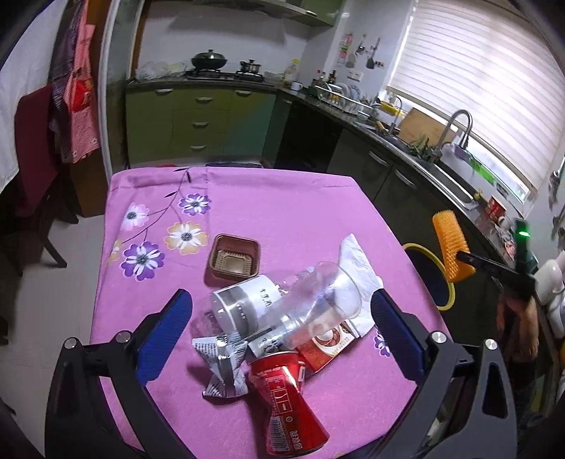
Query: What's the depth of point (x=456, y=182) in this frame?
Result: 38.3 inches
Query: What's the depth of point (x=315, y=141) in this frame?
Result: 53.1 inches
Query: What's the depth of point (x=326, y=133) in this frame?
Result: 49.1 inches
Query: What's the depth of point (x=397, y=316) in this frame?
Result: 3.2 inches
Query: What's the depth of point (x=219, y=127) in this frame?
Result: 64.7 inches
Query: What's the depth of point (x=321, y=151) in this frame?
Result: 51.7 inches
